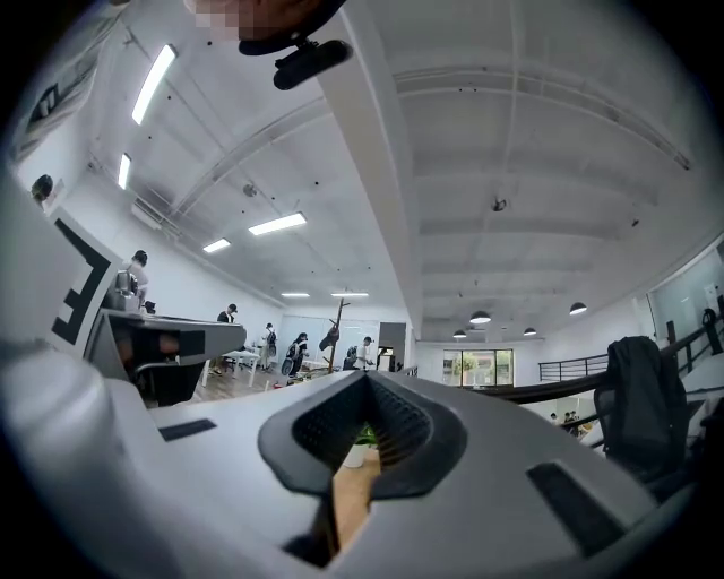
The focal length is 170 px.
Query: Hey, which is nearer the camera, point (472, 258) or point (278, 181)?
Result: point (278, 181)
Query: Point (466, 225) — depth? Answer in centimetres. Round it.
Result: roughly 293 centimeters
Query: quick q: point (334, 271) under 1000 centimeters from the cam? (Y/N)
Result: Y
